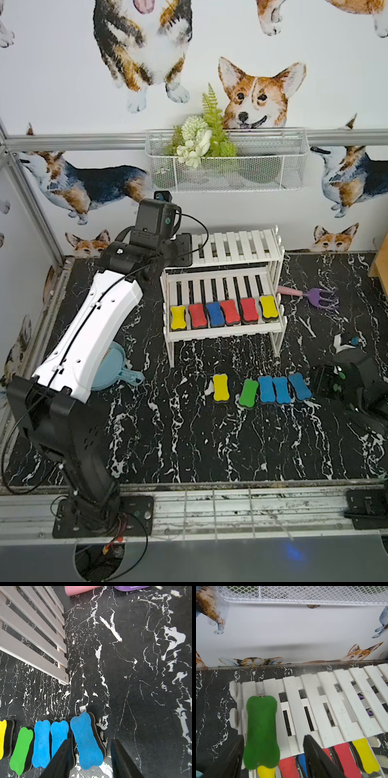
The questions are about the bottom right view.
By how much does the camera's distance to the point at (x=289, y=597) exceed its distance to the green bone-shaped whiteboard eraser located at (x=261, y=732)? 0.052 metres
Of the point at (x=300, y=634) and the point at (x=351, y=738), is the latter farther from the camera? no
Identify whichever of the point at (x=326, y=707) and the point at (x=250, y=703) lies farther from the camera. the point at (x=326, y=707)
